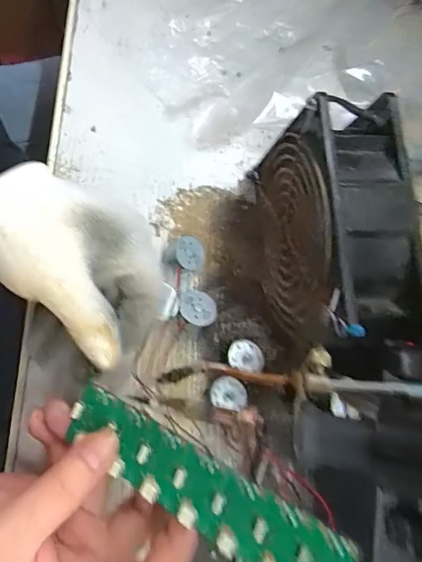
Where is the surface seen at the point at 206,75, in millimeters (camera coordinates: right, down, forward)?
(-3, -161, 319)

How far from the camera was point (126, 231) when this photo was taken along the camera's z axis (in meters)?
0.23

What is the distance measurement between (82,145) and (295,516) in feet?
0.82

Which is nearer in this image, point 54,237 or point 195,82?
point 54,237

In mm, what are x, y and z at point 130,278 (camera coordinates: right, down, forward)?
(-44, -3, 236)

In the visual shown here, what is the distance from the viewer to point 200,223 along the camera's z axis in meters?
0.31

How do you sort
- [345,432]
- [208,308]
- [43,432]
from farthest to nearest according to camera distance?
[208,308]
[43,432]
[345,432]

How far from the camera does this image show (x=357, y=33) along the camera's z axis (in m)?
0.34

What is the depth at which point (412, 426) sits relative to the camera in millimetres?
173

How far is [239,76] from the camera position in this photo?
322mm

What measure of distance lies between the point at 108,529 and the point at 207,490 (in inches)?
2.42

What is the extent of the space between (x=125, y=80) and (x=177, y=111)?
1.84 inches

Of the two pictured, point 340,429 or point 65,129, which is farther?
point 65,129

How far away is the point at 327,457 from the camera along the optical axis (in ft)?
0.60

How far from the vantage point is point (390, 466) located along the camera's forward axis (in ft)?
0.57

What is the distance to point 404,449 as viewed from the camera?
6.82 inches

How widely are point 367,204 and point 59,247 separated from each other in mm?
148

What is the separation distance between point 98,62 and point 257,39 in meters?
0.13

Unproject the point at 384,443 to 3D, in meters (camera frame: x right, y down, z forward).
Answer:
(0.059, 0.054, 0.176)

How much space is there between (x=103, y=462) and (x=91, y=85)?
24.7cm

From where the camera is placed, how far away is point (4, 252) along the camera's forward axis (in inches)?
8.09

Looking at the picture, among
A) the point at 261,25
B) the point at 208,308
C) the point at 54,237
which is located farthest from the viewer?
the point at 261,25

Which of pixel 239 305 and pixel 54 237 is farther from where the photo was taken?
pixel 239 305
